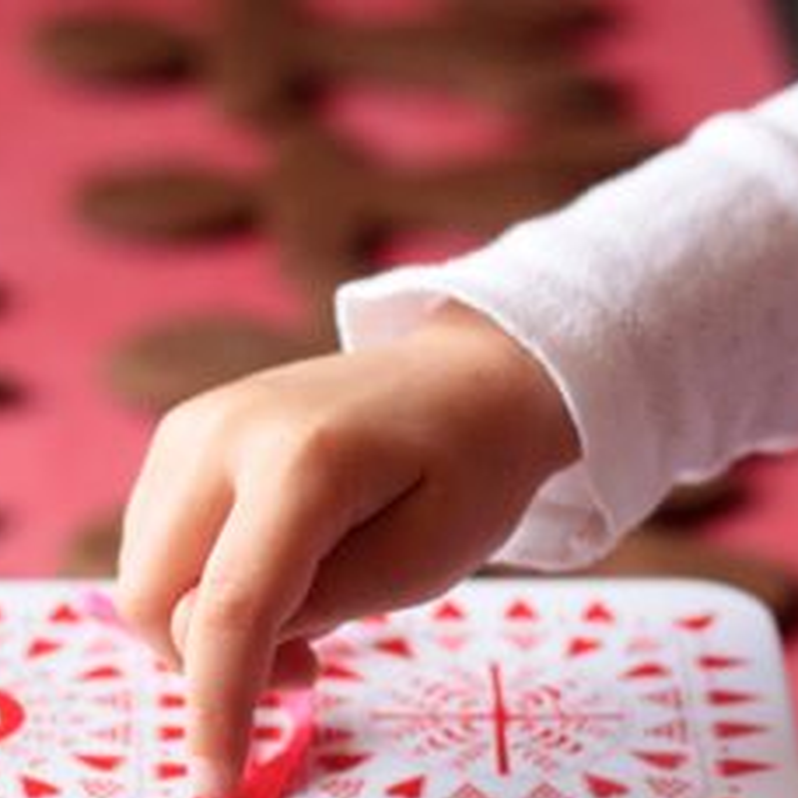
From the viewpoint of this photo, the white sleeve cuff is 80.5 cm away.
